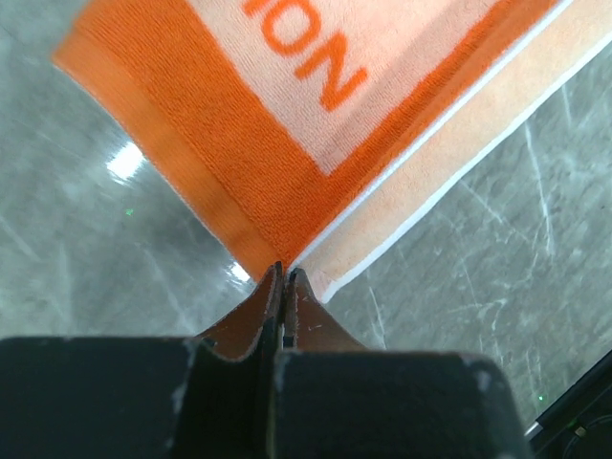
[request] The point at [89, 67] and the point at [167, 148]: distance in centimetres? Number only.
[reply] 4.6
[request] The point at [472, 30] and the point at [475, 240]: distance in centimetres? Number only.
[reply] 12.2
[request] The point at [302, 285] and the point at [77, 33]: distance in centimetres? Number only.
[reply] 14.6
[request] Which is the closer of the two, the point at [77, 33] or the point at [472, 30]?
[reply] point at [77, 33]
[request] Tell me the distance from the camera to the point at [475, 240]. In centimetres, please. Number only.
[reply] 23.9
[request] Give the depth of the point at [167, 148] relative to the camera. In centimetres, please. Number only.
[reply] 17.7
